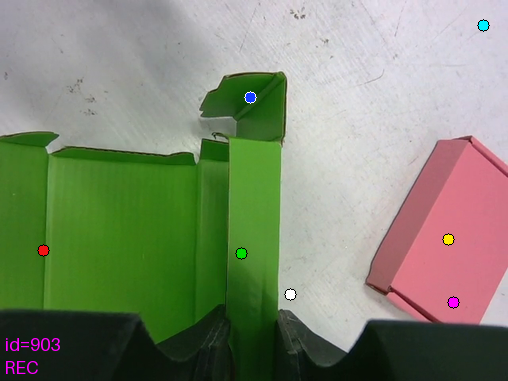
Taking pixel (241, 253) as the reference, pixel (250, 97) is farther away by 1.9 inches.
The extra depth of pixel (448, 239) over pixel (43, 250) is 1.8 inches.
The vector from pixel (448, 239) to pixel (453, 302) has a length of 1.8 inches.
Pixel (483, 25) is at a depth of 9.6 inches.
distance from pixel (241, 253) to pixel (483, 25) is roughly 10.8 inches
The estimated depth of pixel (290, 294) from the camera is 8.2 inches.
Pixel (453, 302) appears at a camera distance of 8.4 inches.
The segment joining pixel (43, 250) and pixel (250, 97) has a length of 5.3 inches.
